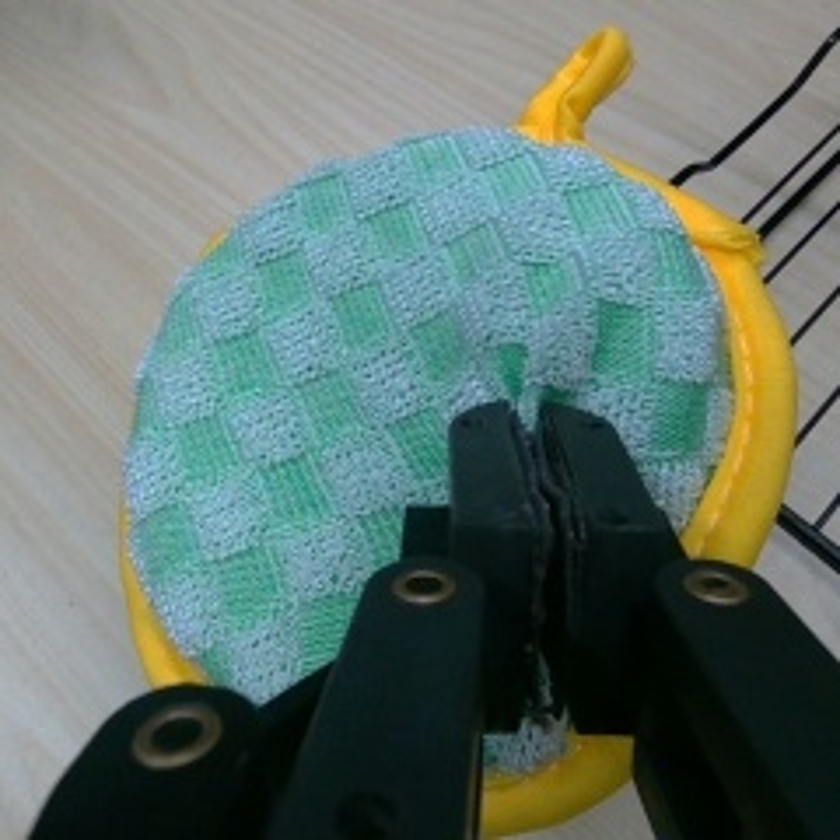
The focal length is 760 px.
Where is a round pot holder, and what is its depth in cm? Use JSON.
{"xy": [477, 267], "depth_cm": 11.3}
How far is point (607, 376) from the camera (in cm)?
10.6
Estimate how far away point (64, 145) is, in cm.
30.0
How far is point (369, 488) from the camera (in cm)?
10.7
